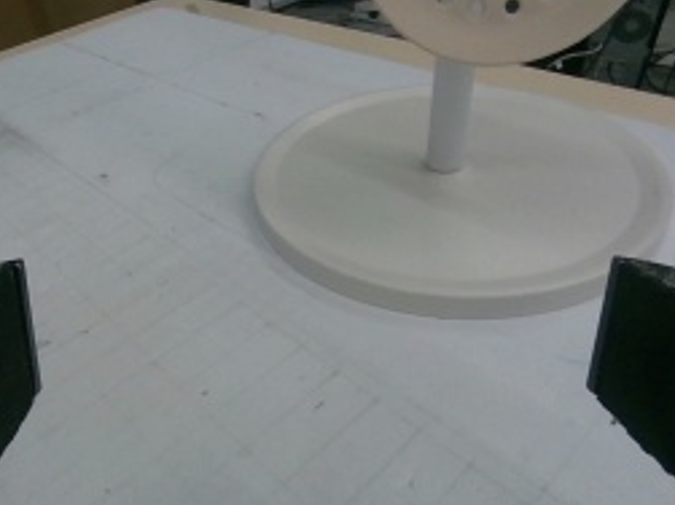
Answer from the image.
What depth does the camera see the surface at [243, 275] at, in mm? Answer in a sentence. The surface at [243, 275] sits about 274 millimetres away.
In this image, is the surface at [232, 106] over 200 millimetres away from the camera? Yes.
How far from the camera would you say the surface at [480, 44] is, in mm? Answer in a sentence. That's 221 millimetres.
